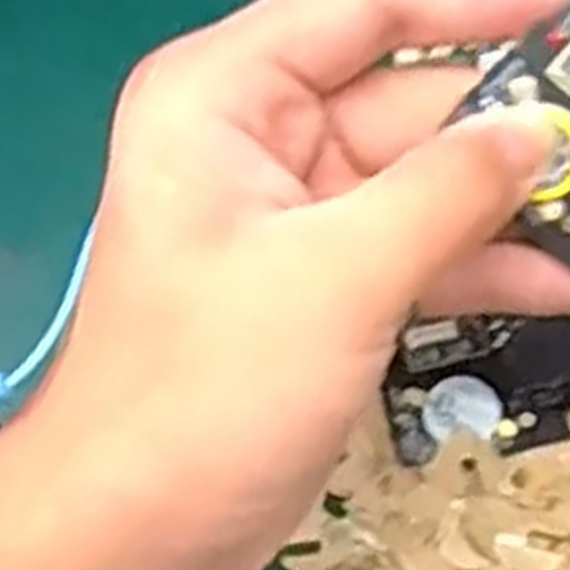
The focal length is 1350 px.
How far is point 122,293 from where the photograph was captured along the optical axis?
257 mm

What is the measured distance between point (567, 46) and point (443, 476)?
12.2 centimetres

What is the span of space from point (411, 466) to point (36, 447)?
12.2 cm

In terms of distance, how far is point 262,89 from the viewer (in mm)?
264

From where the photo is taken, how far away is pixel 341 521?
1.152 feet

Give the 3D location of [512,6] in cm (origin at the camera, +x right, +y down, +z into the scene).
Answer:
(4.7, -5.8, 27.7)

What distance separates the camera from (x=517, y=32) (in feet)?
0.918

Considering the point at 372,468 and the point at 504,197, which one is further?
the point at 372,468

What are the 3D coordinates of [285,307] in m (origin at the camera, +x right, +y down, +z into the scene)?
(0.000, 0.004, 0.244)

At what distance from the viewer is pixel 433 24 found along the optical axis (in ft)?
0.902

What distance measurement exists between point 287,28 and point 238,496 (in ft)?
0.298

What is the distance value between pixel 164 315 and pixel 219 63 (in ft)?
0.167

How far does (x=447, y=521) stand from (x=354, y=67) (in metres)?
0.128

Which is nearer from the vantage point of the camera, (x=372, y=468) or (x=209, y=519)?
(x=209, y=519)

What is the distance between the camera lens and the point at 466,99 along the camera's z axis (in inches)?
11.12

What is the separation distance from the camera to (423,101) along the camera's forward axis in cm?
28.4

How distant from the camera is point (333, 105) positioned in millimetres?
280

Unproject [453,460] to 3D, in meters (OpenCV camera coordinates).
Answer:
(0.043, 0.045, 0.350)

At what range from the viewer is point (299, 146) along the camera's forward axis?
0.905ft

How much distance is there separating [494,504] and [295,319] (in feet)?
0.407
